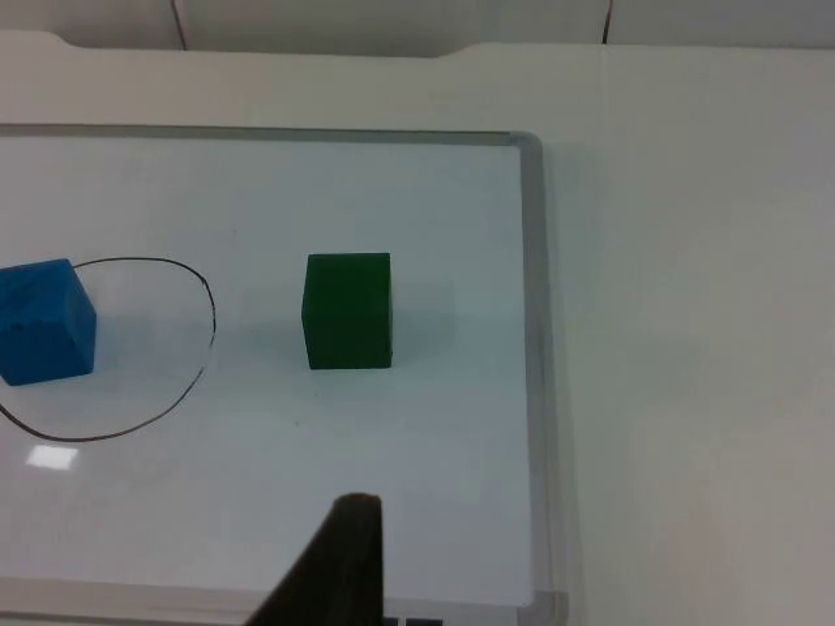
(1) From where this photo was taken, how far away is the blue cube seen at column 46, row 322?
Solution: Around 43.7 cm.
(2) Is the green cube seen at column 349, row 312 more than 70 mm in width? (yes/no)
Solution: No.
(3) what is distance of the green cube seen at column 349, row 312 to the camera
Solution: Around 43.4 cm.
